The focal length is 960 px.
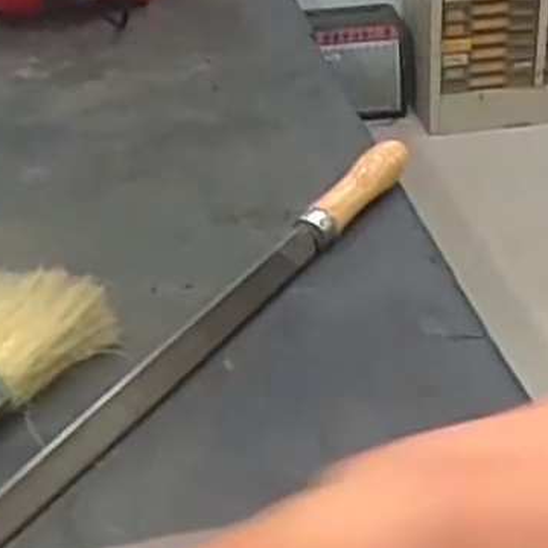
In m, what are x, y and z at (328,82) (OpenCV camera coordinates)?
(0.037, -0.131, 0.653)

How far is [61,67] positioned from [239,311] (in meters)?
0.402

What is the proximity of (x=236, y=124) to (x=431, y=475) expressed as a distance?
1.541ft

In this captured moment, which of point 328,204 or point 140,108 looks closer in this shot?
point 328,204

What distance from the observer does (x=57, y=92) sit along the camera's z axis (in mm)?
663

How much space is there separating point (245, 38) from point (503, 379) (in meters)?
0.455

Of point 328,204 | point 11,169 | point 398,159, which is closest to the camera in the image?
point 328,204

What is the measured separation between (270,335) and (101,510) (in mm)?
104

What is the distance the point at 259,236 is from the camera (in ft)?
1.489

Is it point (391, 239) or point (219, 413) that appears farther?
point (391, 239)

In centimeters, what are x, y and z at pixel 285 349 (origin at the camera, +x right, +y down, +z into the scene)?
(0.4, 2.9, 36.9)

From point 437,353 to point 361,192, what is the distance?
0.112 meters

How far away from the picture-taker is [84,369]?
0.357 m

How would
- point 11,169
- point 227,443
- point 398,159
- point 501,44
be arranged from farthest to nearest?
point 501,44, point 11,169, point 398,159, point 227,443

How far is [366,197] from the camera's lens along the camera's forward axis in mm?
453

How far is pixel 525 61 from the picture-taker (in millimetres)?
2509

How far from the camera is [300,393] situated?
353 mm

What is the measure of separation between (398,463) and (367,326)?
0.246 meters

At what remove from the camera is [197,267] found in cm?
43.2

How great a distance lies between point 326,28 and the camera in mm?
2692

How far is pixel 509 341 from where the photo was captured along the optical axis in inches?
69.00

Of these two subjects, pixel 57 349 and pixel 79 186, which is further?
pixel 79 186

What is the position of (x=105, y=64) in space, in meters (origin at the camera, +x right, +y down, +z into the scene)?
(-0.127, -0.158, 0.711)
